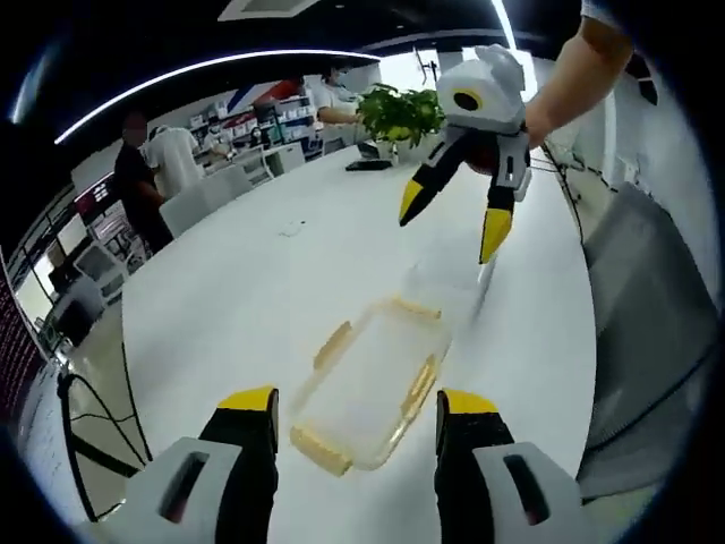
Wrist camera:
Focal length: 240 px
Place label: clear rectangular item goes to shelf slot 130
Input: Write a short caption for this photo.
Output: Two yellow-tipped grippers over a white table in a busy workspace.
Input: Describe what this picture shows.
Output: A wide-angle view of an office-like room shows a white table with a clear rectangular item with yellowish strips on its edges, a second yellow-tipped gripper near someone's arm, a leafy green plant, and people in the background.
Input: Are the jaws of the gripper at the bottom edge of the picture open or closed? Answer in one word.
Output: Open
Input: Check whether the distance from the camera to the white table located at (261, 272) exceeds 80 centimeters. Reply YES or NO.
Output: NO
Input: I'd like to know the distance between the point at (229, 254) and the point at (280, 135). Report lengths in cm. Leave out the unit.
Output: 449.3
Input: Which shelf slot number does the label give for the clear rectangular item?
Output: Slot 130
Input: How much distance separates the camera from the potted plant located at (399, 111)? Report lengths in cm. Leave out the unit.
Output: 68.9
